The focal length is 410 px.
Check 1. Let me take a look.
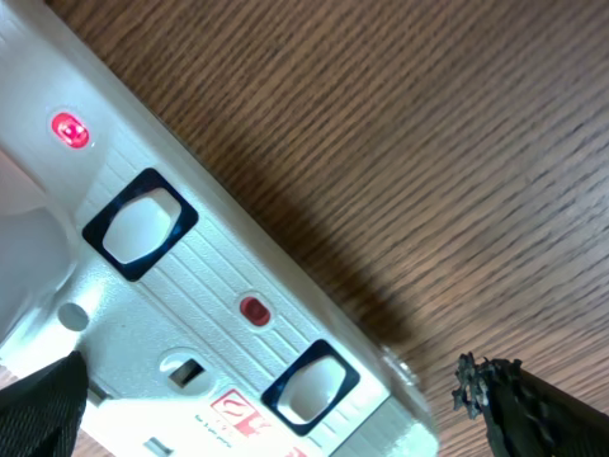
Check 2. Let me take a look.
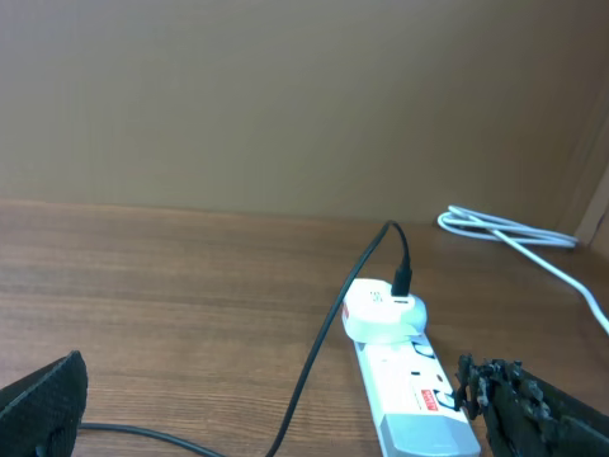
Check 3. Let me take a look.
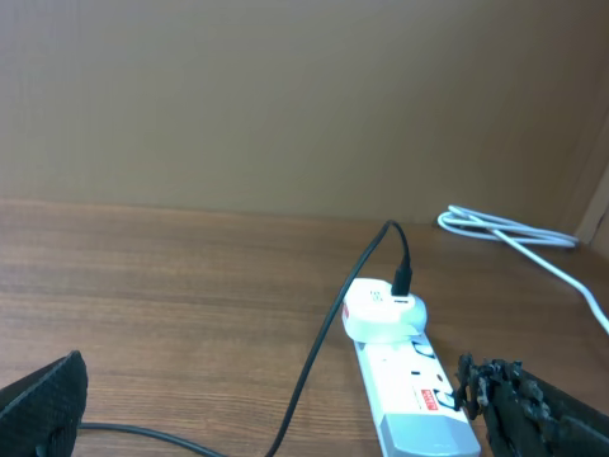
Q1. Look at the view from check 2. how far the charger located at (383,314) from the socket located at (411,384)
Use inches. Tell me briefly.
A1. Roughly 2 inches in a straight line.

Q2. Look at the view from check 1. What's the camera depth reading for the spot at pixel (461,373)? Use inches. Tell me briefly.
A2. 4 inches.

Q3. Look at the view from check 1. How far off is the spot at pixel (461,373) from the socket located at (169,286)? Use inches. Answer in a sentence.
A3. I'd say 3 inches.

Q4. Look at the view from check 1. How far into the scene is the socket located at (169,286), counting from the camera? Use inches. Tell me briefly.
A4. 3 inches.

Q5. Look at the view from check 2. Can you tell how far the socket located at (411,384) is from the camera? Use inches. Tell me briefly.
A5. Approximately 13 inches.

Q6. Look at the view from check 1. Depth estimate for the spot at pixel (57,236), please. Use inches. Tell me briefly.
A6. 3 inches or so.

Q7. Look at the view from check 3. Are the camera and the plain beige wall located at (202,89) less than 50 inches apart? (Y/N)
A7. Y

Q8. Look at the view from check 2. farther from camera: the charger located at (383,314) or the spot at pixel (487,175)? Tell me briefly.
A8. the spot at pixel (487,175)

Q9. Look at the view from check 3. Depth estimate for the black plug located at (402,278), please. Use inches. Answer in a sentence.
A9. It's about 14 inches away.

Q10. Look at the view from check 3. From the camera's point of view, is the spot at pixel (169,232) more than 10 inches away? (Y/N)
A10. Y

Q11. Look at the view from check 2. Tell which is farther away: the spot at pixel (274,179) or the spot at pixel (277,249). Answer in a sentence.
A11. The spot at pixel (274,179), it's more distant.

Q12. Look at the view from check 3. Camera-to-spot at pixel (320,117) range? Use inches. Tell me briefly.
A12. Somewhere near 23 inches.

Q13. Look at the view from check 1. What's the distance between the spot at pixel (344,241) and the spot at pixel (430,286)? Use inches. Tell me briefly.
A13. About 1 inch.

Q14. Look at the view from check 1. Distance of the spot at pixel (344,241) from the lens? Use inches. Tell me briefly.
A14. Around 4 inches.

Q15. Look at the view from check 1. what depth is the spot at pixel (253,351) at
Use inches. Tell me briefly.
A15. Maybe 4 inches.

